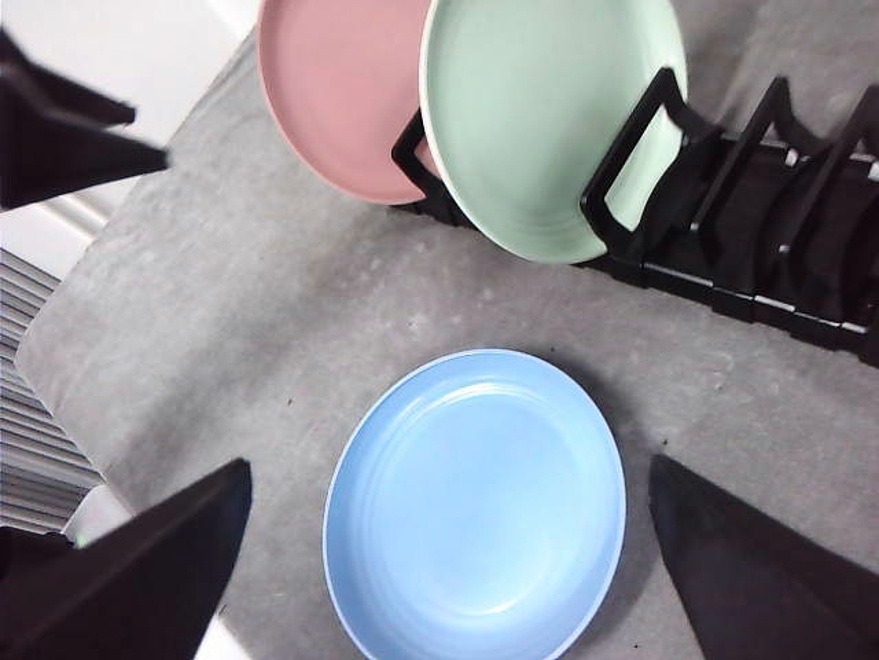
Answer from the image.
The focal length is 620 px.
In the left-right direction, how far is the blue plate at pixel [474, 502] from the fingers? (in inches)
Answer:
It's 0.6 inches to the right.
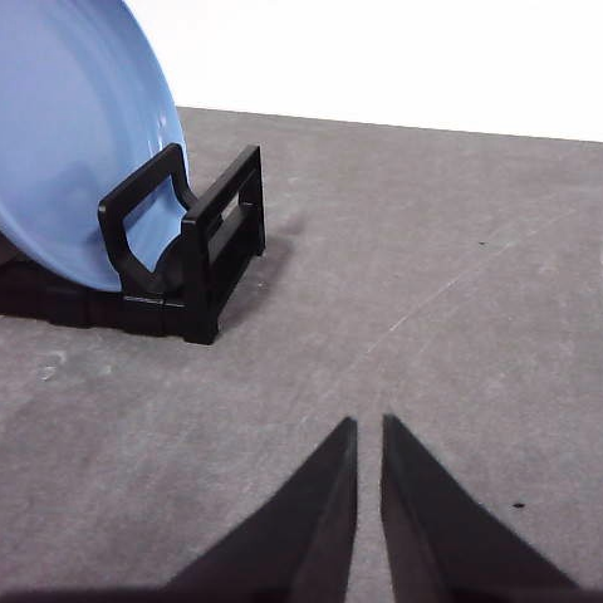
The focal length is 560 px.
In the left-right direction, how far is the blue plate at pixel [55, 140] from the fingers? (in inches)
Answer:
It's 7.0 inches to the left.
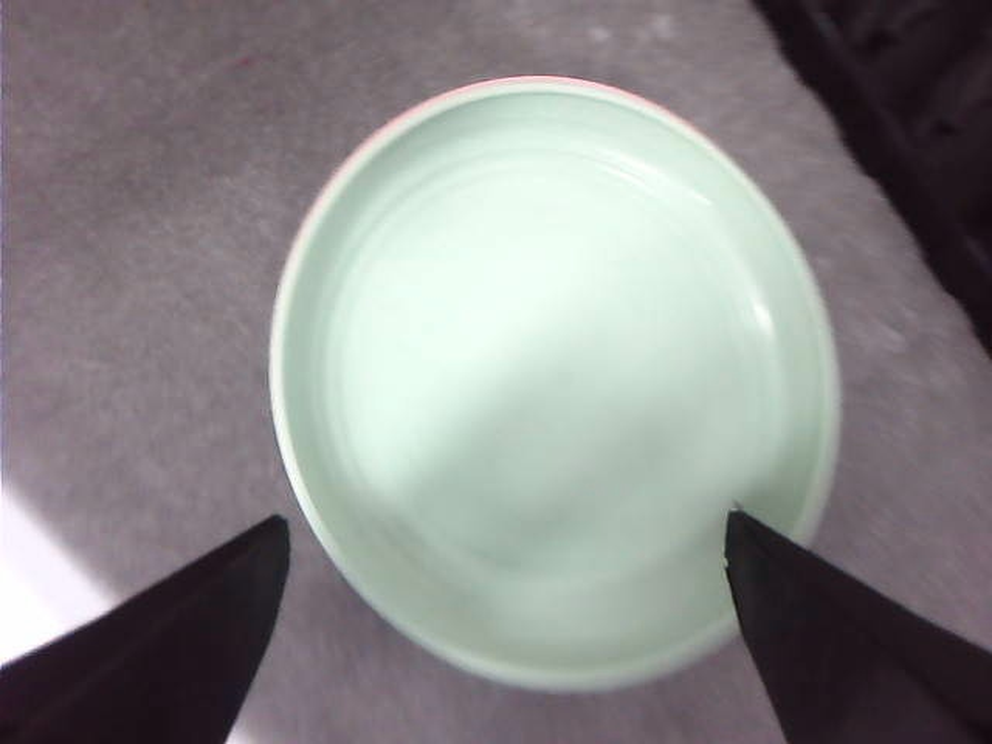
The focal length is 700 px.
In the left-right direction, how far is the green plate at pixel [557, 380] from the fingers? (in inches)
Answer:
It's 0.7 inches to the right.
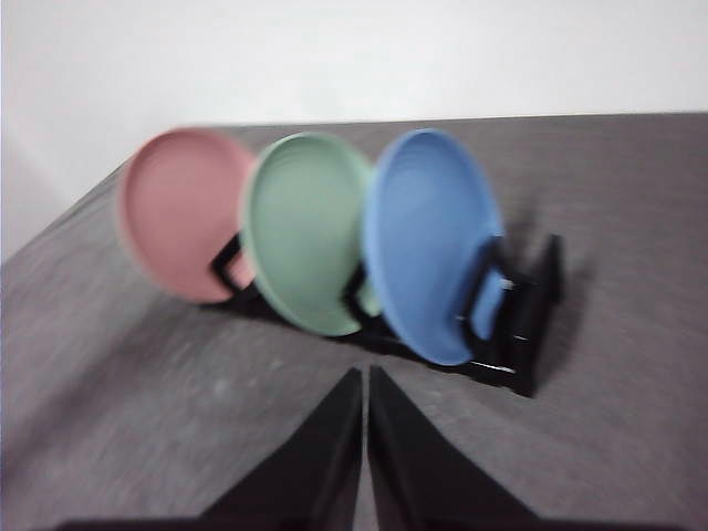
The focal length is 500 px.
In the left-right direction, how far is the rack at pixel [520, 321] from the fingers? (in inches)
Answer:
It's 4.7 inches to the right.
